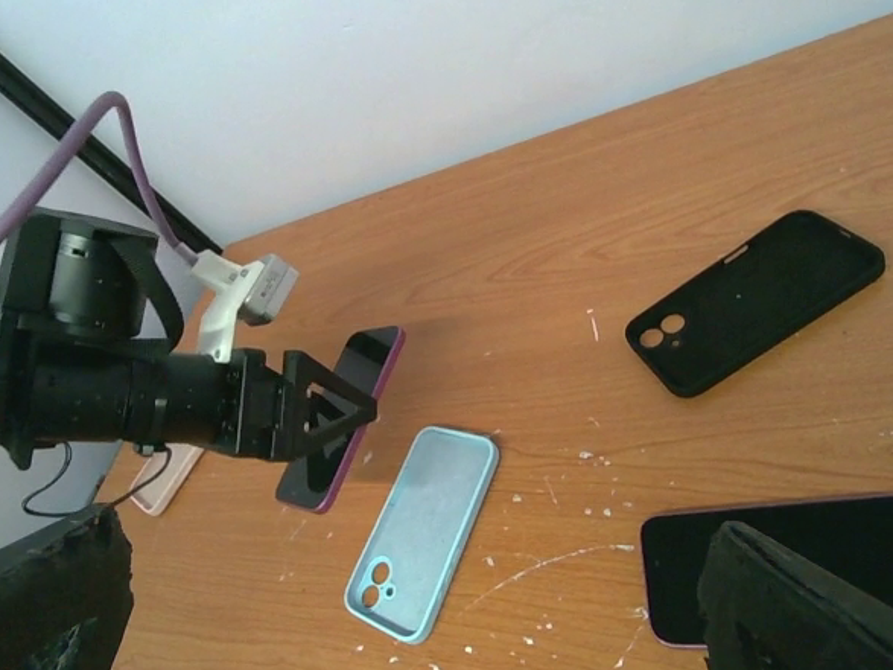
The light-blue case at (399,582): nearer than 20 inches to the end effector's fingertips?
yes
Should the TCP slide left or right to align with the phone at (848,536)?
Pretty sure it's right.
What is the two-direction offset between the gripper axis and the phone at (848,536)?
It's 8.5 inches right and 6.0 inches down.
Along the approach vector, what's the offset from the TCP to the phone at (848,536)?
5.8 inches from the fingertips.
